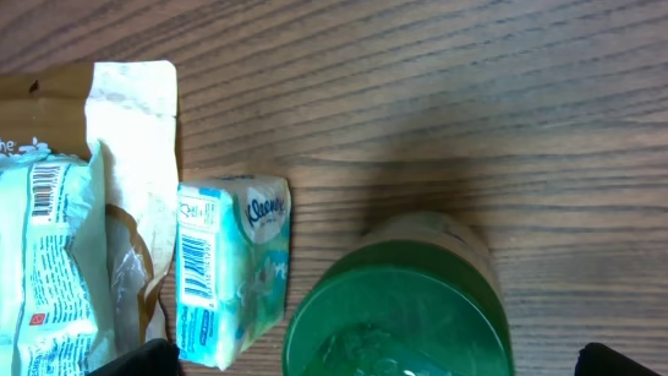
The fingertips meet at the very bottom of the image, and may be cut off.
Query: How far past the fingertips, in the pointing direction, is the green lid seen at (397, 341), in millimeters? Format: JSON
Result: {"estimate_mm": 11}
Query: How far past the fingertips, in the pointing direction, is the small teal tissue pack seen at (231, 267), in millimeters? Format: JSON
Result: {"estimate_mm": 57}
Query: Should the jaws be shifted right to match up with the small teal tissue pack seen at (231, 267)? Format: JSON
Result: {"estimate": false}
